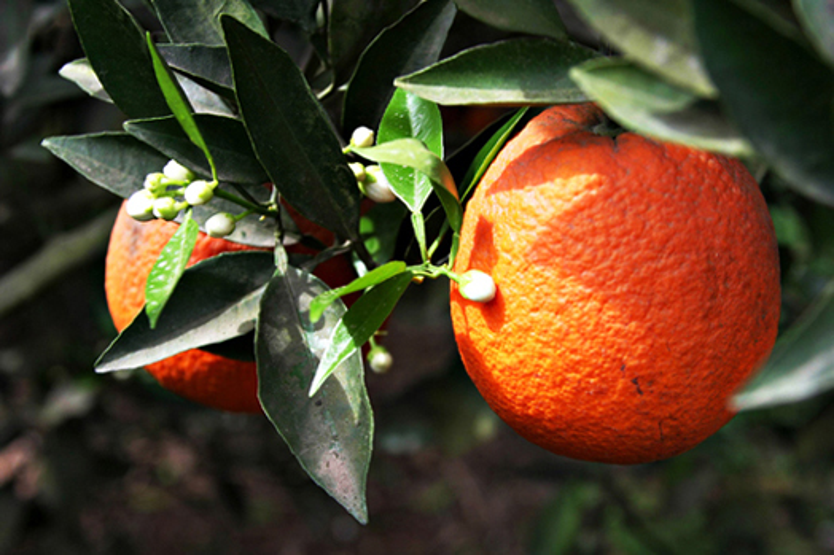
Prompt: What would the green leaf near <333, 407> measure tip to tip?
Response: Approximately 2.5 inches.

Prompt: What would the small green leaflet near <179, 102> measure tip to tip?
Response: Approximately 1.4 inches.

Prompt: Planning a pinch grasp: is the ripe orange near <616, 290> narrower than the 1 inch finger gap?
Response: No.

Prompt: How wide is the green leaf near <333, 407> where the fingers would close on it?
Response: Approximately 1.0 inches.

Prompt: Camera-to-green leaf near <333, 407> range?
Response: Approximately 10.1 inches.

